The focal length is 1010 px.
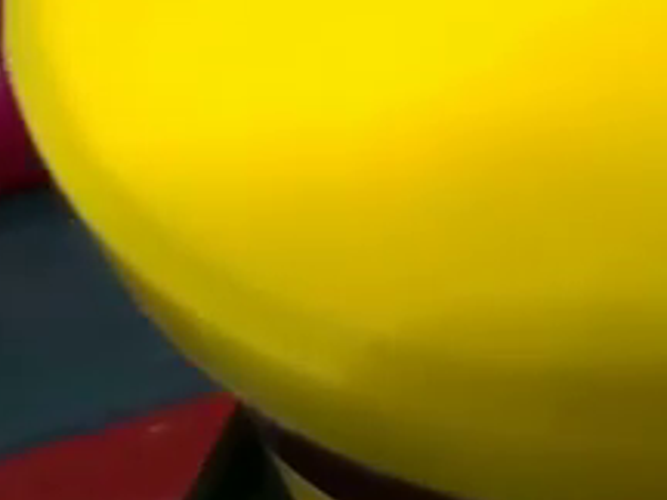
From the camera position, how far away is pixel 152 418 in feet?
1.194

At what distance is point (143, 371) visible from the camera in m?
0.382

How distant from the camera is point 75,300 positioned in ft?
1.403

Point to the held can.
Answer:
[665, 115]

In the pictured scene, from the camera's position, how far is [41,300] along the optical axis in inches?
17.04

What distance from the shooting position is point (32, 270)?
453 millimetres

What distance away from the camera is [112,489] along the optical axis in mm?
366
